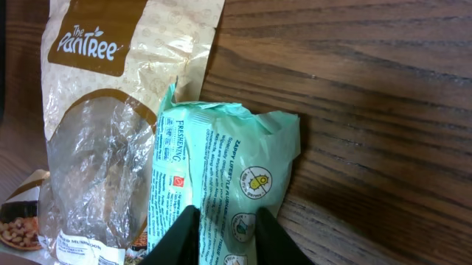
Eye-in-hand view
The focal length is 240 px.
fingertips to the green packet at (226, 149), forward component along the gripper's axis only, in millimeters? roughly 11 mm
